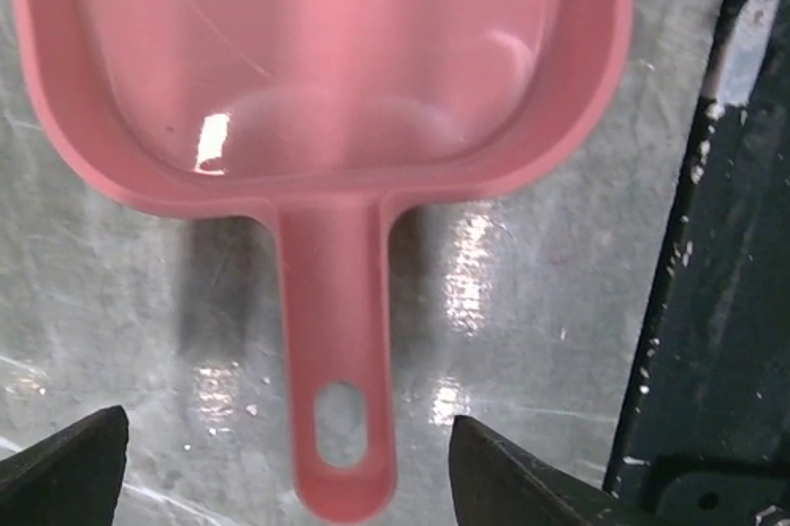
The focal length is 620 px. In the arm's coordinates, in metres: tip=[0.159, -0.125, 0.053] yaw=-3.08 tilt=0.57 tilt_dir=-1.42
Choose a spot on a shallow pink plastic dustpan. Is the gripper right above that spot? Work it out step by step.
Shallow pink plastic dustpan: at (316, 105)
Spot straight below the gripper: (291, 413)
Error right in the image: about 0.004 m
Error up in the image: about 0.076 m
Image right, in the arm's axes = (cos(yaw), sin(yaw)) = (cos(-3.08), sin(-3.08)) = (-0.998, -0.062)
Image up, in the arm's axes = (-sin(yaw), cos(yaw)) = (0.062, -0.998)
Move = error right * image right + error up * image up = 0.004 * (-0.998, -0.062) + 0.076 * (0.062, -0.998) = (0.001, -0.076) m
New position = tip + move = (0.159, -0.125) + (0.001, -0.076) = (0.160, -0.201) m
Length of the move = sqrt(0.001^2 + (-0.076)^2) = 0.076 m
Lined up (within 0.02 m)? 0.076 >= 0.02, so no
